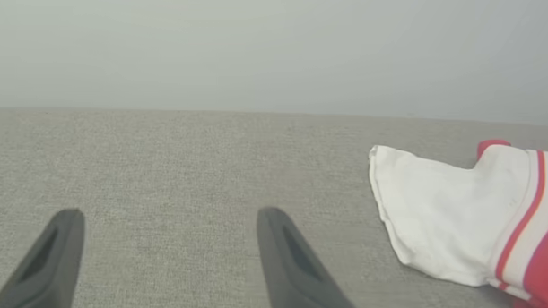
less depth (the spot at <65, 175> vs the spot at <181, 54>) - the spot at <65, 175>
camera-to-spot at <274, 235> distance - 10cm
camera depth of the spot at <135, 153> - 35cm
nearer to lens (the spot at <257, 27> / the spot at <420, 276>) - the spot at <420, 276>
distance from the spot at <65, 175> to the spot at <274, 235> - 26cm
